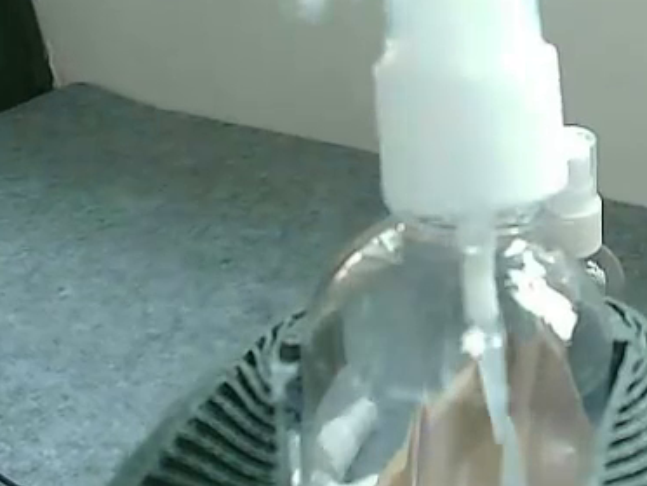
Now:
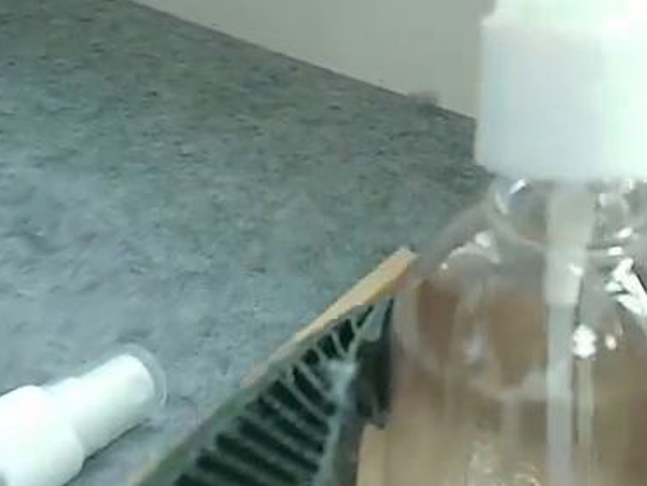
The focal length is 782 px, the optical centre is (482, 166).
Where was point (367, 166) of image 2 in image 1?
hidden
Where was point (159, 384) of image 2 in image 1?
[376, 409]
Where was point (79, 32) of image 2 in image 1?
[248, 168]
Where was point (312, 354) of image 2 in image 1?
on the gripper
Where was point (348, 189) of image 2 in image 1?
hidden
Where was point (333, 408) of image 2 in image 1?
on the gripper
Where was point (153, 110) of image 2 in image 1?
[317, 224]
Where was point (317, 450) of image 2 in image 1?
on the gripper
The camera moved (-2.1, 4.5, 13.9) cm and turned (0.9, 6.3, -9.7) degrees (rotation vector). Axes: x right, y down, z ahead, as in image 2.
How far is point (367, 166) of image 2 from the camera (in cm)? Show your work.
Match in image 1: hidden, so can't triangulate
Depth ≈ 32.0 cm
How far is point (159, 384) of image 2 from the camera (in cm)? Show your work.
Match in image 1: (376, 409)
Lens distortion: small
Without the rotation = (376, 409) rotated by (-0.9, -6.3, 9.7) degrees = (244, 399)
Shift in x = 244 − 159 = 85 px
Pixels from centre = 244 − 482 = -238 px
Depth = (focal length × move right − pixels from centre × move ahead) ÷ shift = (782 × (-2.1) − (-238) × 13.9) ÷ 85 = (-1642.2 − (-3308.2)) ÷ 85 = 1666 ÷ 85 = 19.6 cm
